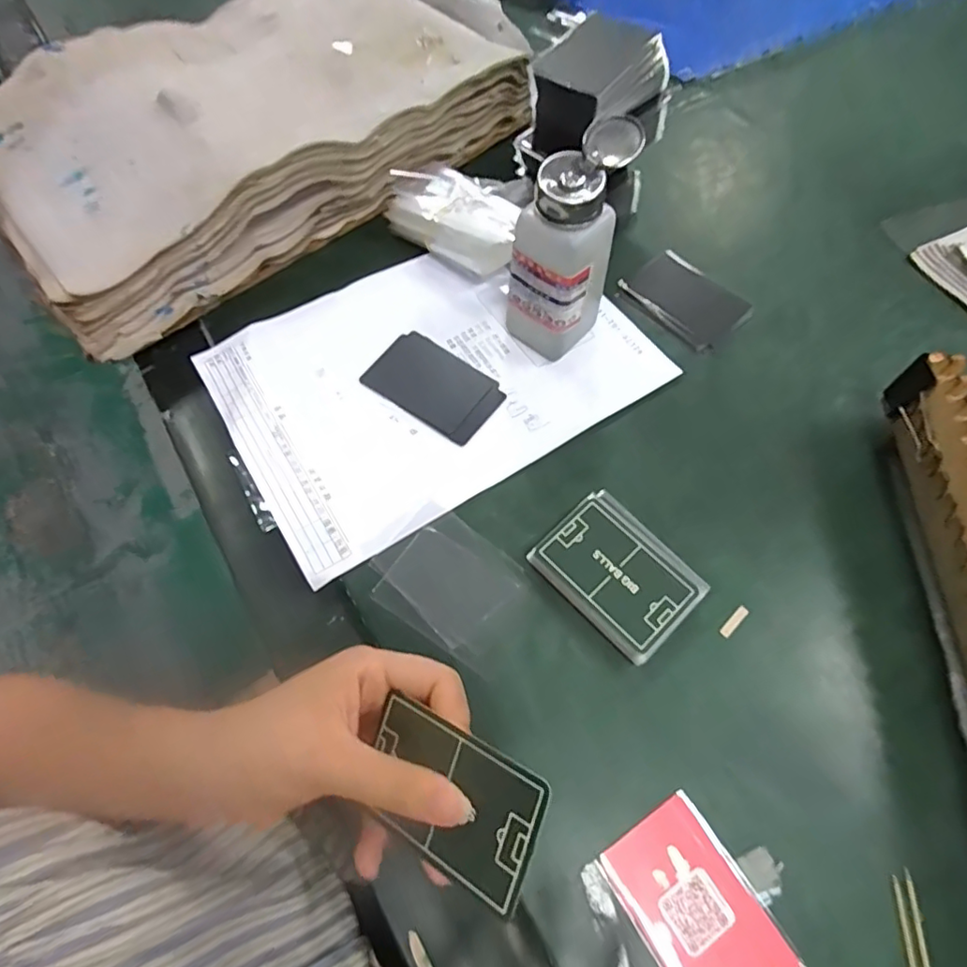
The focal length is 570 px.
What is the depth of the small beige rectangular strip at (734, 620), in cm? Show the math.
Endpoints: (746, 607), (722, 637)
True span ≈ 2.2 cm
Apparent span = √((746 - 722)² + (637 - 607)²) = 38 px
Distance = focal length × true span / apparent span = 570 × 2.2 / 38 = 33.0 cm
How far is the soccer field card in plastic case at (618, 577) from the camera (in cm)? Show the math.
Endpoints: (561, 520), (677, 628)
True span ≈ 9.5 cm
Apparent span = √((677 - 561)² + (628 - 520)²) = 158 px
Distance = focal length × true span / apparent span = 570 × 9.5 / 158 = 34.3 cm
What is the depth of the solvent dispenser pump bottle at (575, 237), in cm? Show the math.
Endpoints: (615, 115), (547, 360)
True span ≈ 16.9 cm
Apparent span = √((615 - 547)² + (360 - 115)²) = 254 px
Distance = focal length × true span / apparent span = 570 × 16.9 / 254 = 37.9 cm
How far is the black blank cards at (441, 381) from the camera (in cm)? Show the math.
Endpoints: (383, 353), (488, 419)
True span ≈ 9.1 cm
Apparent span = √((488 - 383)² + (419 - 353)²) = 124 px
Distance = focal length × true span / apparent span = 570 × 9.1 / 124 = 41.8 cm
